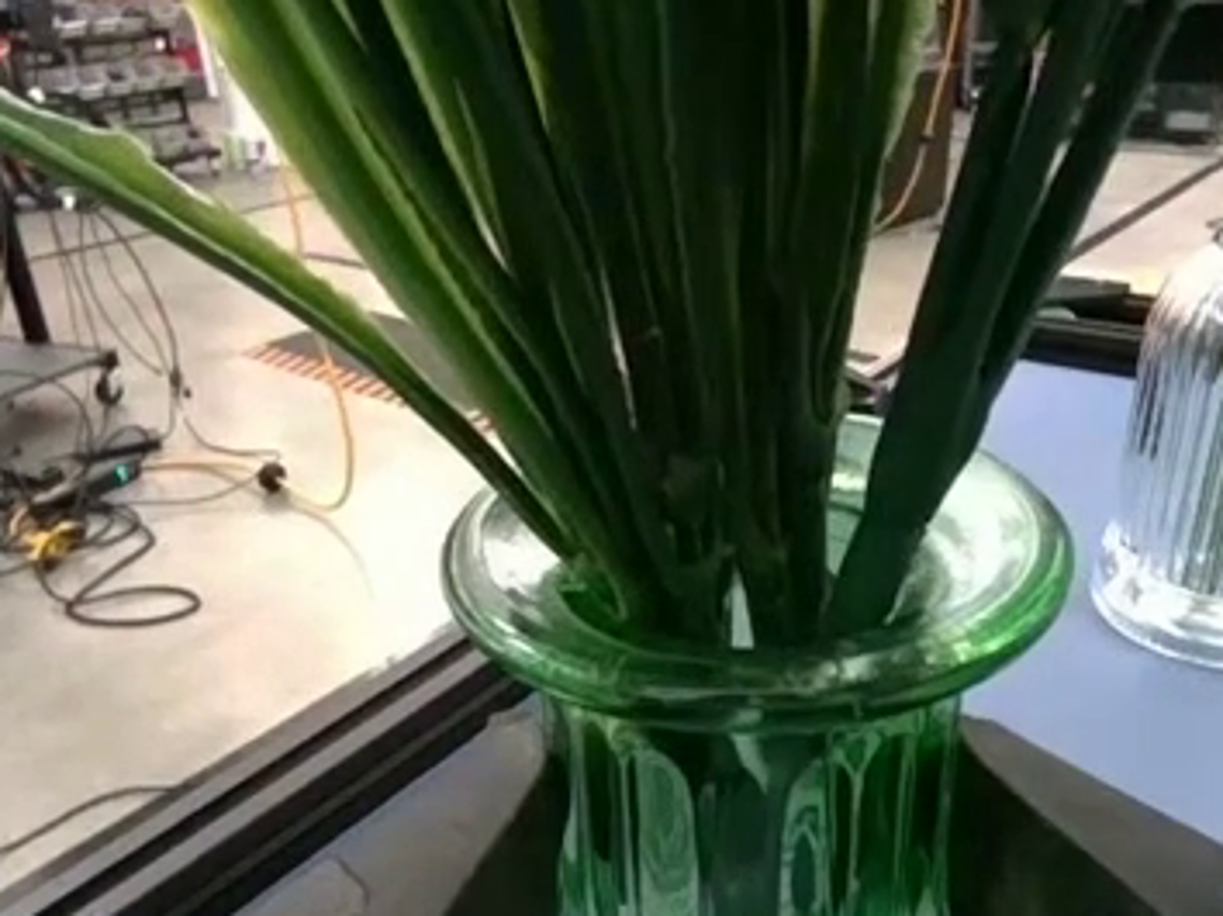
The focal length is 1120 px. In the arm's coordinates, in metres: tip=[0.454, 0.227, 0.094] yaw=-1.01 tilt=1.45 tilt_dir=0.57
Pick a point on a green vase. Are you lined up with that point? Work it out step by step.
Green vase: pixel (751, 800)
Spot straight below the gripper: below the picture
Error right in the picture ≈ -0.002 m
Error up in the picture ≈ -0.021 m (measured in the arm's xy plane; from this camera angle, the point appears above the landing spot)
Picture right, in the arm's axes = (cos(yaw), sin(yaw)) = (cos(-1.01), sin(-1.01)) = (0.532, -0.847)
Picture up, in the arm's axes = (-sin(yaw), cos(yaw)) = (0.847, 0.532)
Move = error right · picture right + error up · picture up = -0.002 · (0.532, -0.847) + (-0.021) · (0.847, 0.532) = (-0.019, -0.009) m
Goal = tip + move = (0.454, 0.227) + (-0.019, -0.009) = (0.435, 0.218) m
Distance to move = √((-0.019)² + (-0.009)²) = 0.021 m
Lined up (within 0.02 m)? 0.021 ≥ 0.02, so no
